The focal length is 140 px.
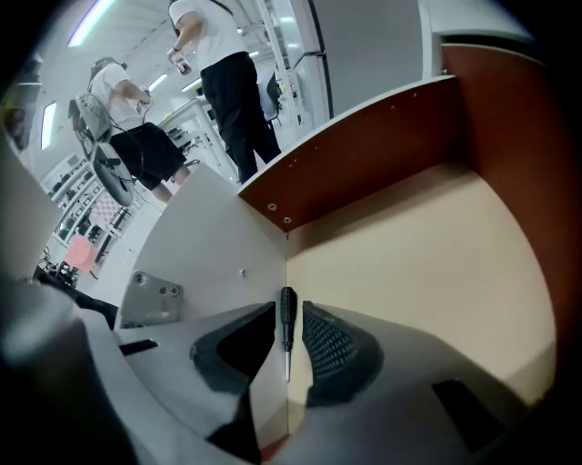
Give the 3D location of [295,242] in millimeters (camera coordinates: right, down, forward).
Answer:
(7, 14, 206)

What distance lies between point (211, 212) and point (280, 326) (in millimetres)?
151

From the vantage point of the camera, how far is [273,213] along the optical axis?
0.625 ft

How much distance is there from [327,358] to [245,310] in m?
0.064

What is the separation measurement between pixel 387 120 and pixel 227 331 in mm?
197

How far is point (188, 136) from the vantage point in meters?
0.839

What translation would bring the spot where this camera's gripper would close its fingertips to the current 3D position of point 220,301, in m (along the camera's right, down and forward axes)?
(-0.060, 0.012, 0.010)

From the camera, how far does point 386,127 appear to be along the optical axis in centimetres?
9.3

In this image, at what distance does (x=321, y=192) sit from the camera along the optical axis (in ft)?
0.530

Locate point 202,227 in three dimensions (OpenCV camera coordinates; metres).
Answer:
(-0.090, -0.006, 0.127)

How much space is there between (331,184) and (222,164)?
5.663ft

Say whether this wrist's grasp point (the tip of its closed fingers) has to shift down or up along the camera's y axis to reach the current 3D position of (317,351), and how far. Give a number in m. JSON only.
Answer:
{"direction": "down", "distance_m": 0.028}

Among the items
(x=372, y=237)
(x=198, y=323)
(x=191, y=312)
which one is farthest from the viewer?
(x=372, y=237)

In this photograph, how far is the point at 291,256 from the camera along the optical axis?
0.659ft

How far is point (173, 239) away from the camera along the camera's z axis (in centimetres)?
10.2

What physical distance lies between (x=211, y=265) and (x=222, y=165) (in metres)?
1.717

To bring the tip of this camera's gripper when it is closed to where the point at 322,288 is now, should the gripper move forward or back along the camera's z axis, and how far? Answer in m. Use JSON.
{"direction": "forward", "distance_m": 0.046}

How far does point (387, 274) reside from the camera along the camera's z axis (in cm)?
11.4

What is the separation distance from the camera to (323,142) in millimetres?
113

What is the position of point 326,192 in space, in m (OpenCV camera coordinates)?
(0.044, -0.051, 0.161)

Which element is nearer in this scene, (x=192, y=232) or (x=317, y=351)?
(x=317, y=351)

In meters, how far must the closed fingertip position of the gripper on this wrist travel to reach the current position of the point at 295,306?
0.062

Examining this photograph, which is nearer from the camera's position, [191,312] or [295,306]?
[191,312]

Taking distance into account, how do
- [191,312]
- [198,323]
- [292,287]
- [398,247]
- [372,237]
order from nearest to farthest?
[198,323], [191,312], [398,247], [372,237], [292,287]

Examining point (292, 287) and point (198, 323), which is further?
point (292, 287)

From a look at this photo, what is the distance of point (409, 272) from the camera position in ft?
0.330

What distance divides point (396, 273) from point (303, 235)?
12.9 centimetres
